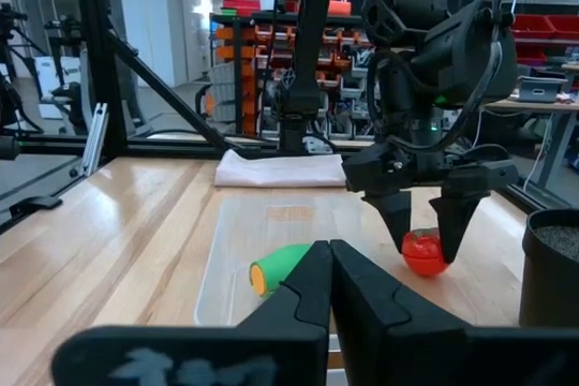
the red tomato at 422,252 distance from lens (mm): 353
object width the red tomato at 422,252 (mm): 37
